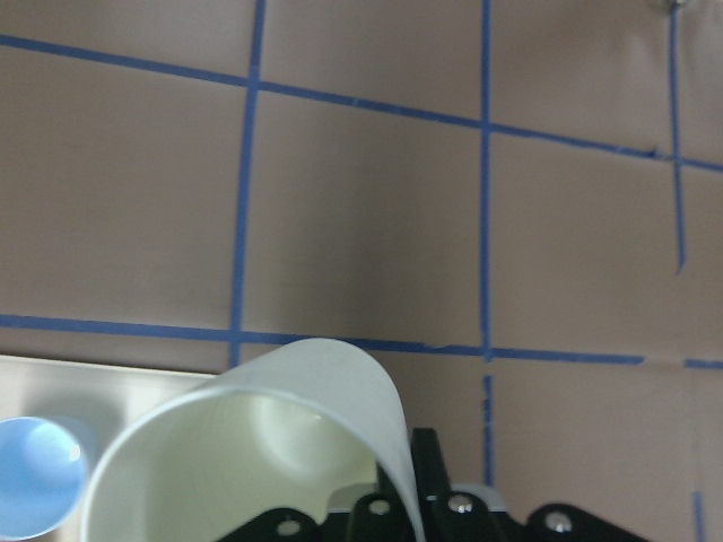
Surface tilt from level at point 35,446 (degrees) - 12°
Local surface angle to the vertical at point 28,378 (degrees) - 85°
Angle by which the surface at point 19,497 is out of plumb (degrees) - 33°
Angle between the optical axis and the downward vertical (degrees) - 13°
